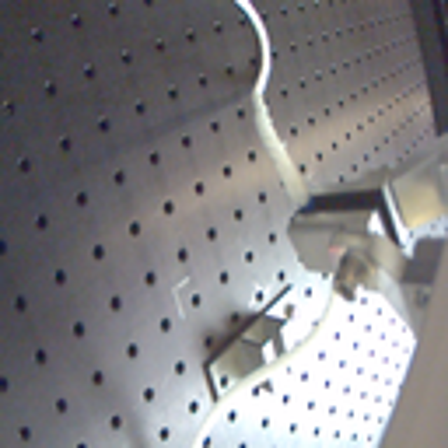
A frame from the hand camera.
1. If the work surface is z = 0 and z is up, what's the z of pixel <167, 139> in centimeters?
approximately 0.0 centimetres
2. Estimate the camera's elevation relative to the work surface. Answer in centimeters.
approximately 20.2 centimetres
